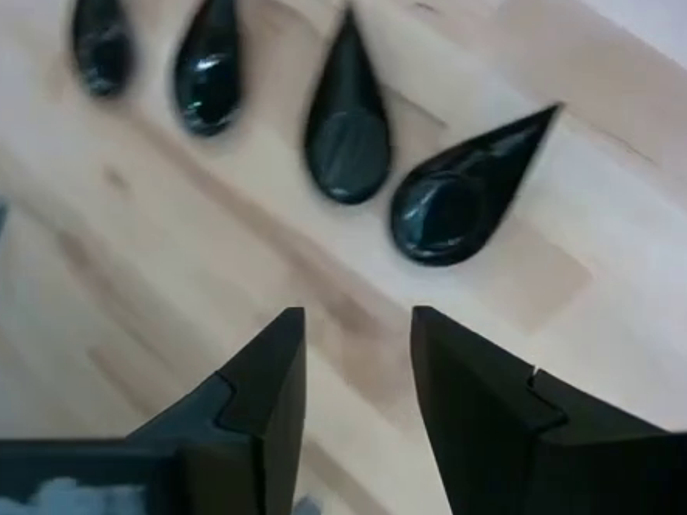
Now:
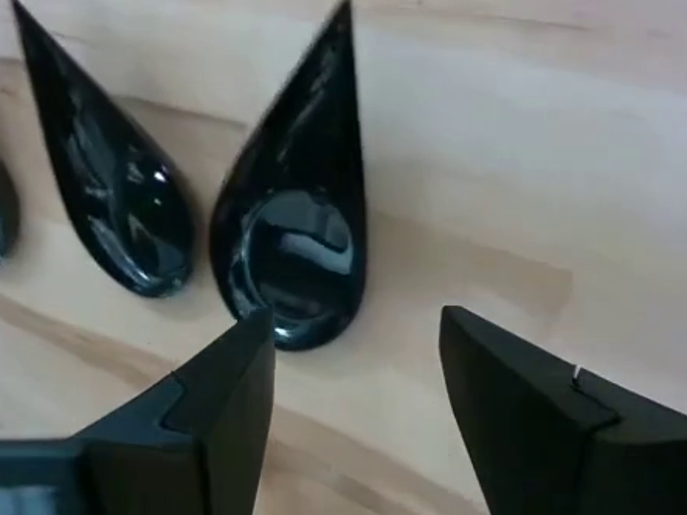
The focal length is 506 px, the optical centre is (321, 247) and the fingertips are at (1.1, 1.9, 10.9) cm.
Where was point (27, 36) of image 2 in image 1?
[348, 32]
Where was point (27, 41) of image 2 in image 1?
[346, 35]
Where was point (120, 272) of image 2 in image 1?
[322, 180]
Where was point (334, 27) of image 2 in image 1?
[541, 114]
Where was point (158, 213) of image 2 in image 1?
[372, 157]
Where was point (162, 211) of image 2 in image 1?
[372, 158]
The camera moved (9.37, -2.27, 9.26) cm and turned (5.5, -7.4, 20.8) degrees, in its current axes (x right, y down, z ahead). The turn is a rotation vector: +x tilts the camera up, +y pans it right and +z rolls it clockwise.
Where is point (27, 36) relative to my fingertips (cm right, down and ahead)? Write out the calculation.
Match in image 1: (348, 32)
Lens distortion: small
With the camera's turn undone = (348, 32) rotated by (-5.5, 7.4, -20.8) degrees = (343, 78)
Parallax in x = 343 - 27 = 316 px
Pixels from centre = 343 - 321 = 22 px
Depth = (focal length · move right - pixels from centre · move ahead) / parallax = (506 · 9.37 - 22 · 9.26) / 316 = (4741.22 - 203.72) / 316 = 4537.5 / 316 = 14.4 cm
Right of the camera ≈ -8.5 cm
Down from the camera ≈ -6.1 cm
Offset = (right, down, depth) - fingertips = (-8.5, -6.1, 14.4) - (1.1, 1.9, 10.9) = (-9.6, -8.0, 3.5) cm
Is that point where the fingertips would close? no
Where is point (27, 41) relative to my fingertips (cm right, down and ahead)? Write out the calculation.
Match in image 1: (346, 35)
Lens distortion: small
With the camera's turn undone = (346, 35) rotated by (-5.5, 7.4, -20.8) degrees = (342, 81)
Parallax in x = 342 - 27 = 315 px
Pixels from centre = 342 - 321 = 21 px
Depth = (focal length · move right - pixels from centre · move ahead) / parallax = (506 · 9.37 - 21 · 9.26) / 315 = (4741.22 - 194.46) / 315 = 4546.76 / 315 = 14.4 cm
Right of the camera ≈ -8.5 cm
Down from the camera ≈ -6.0 cm
Offset = (right, down, depth) - fingertips = (-8.5, -6.0, 14.4) - (1.1, 1.9, 10.9) = (-9.6, -7.9, 3.5) cm
Is that point where the fingertips would close? no
